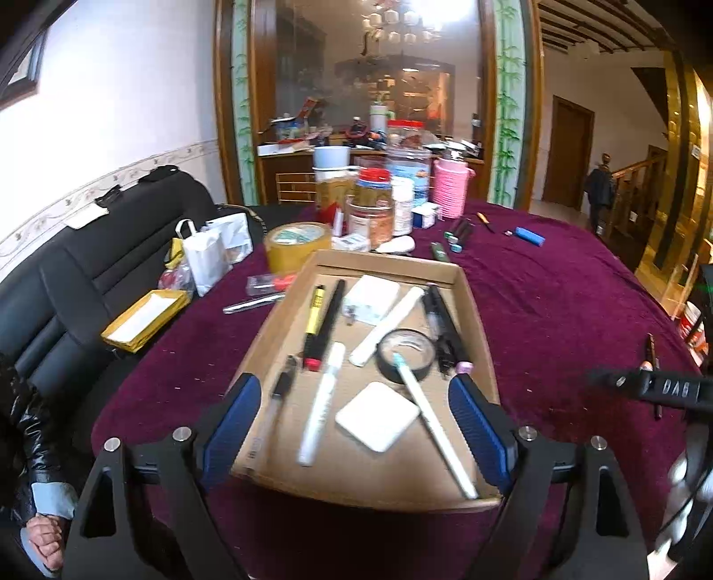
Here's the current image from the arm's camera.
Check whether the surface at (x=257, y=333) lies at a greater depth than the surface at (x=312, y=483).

Yep.

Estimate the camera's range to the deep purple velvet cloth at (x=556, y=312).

Approximately 329 mm.

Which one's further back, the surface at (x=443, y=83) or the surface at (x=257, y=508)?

The surface at (x=443, y=83).

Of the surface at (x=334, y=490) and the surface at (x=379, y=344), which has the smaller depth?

The surface at (x=334, y=490).

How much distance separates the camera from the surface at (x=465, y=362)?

Approximately 250 mm.

